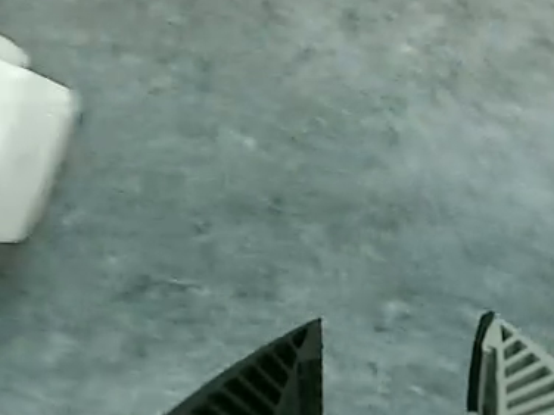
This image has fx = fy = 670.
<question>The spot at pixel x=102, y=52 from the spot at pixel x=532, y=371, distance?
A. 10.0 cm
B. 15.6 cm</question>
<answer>B</answer>
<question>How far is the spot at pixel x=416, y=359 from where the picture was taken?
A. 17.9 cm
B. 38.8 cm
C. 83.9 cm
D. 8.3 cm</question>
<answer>A</answer>
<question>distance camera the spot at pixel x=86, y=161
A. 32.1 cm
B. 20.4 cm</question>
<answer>B</answer>
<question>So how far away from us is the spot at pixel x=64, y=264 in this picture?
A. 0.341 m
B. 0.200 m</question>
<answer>B</answer>
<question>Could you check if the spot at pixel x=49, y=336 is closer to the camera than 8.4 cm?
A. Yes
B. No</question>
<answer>B</answer>
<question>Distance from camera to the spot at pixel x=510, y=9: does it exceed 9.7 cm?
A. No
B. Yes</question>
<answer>B</answer>
